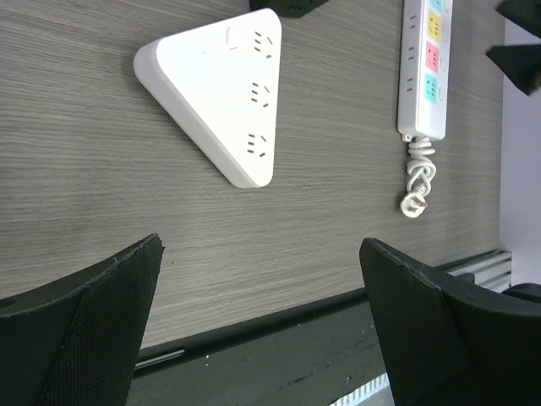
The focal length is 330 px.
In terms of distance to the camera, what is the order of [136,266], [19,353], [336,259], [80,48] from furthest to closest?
1. [336,259]
2. [80,48]
3. [136,266]
4. [19,353]

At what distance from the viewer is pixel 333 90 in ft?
1.213

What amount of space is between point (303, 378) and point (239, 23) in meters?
0.347

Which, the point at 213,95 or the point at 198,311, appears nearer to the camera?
the point at 213,95

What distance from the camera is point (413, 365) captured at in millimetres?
100

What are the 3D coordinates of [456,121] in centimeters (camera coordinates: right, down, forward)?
(30.8, -13.9, 54.8)

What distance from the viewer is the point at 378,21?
0.414m

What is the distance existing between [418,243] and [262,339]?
292mm

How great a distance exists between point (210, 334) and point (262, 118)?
0.192 meters

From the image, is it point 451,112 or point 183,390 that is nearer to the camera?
point 183,390

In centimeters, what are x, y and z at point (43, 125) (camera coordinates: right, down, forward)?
(-14.7, -5.1, 21.1)

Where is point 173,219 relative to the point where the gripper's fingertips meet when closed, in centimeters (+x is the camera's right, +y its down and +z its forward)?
(-7.5, -0.6, 11.7)

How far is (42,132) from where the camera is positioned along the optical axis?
0.211 m

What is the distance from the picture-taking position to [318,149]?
1.178 ft

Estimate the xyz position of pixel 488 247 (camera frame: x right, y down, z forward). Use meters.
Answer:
(0.430, 0.084, 0.651)

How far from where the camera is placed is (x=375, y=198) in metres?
0.424

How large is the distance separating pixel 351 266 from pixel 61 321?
14.09 inches

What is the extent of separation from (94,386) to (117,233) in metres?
0.165

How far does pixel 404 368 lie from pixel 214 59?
0.218m

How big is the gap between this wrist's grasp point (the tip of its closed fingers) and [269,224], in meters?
0.174

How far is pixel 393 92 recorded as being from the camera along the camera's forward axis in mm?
439

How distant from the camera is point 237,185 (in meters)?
0.288

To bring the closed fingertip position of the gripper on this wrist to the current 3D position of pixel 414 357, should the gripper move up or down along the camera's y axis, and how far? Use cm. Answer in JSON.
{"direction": "down", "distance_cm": 2.8}

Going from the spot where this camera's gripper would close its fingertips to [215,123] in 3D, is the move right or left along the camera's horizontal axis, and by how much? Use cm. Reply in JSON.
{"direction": "left", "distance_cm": 3.7}

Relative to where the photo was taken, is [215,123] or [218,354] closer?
[215,123]

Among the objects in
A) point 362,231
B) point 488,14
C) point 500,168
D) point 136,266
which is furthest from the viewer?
point 500,168

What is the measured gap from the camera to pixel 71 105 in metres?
0.220
